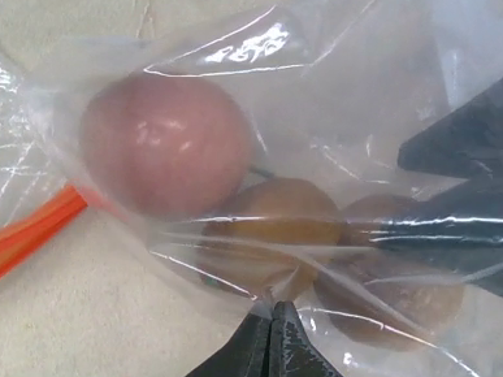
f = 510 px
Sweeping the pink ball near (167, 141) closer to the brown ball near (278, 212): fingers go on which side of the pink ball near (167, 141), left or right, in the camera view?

left

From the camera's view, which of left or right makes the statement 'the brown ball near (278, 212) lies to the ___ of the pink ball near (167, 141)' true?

right

